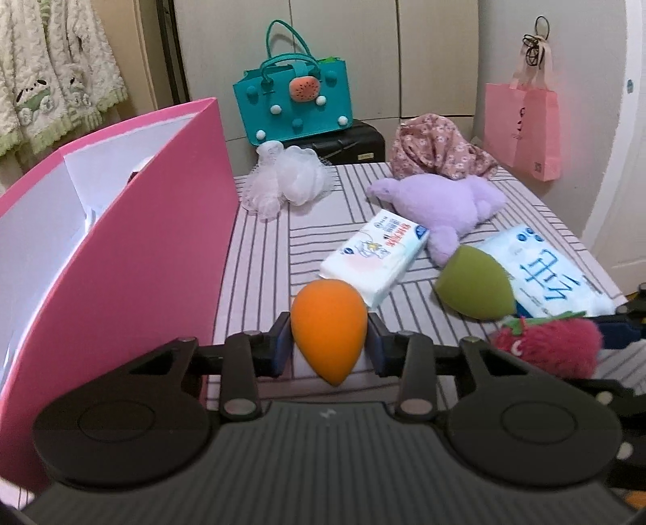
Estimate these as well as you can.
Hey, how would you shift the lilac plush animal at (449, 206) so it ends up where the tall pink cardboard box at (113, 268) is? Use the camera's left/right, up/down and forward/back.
Left by 16.1 cm, then down by 3.8 cm, then back by 13.1 cm.

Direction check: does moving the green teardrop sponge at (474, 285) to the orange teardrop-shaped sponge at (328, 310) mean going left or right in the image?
Left.

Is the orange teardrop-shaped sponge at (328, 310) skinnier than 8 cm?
Yes.

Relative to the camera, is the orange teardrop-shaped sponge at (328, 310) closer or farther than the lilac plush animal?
Closer.

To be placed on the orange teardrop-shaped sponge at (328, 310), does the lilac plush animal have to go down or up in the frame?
Down.

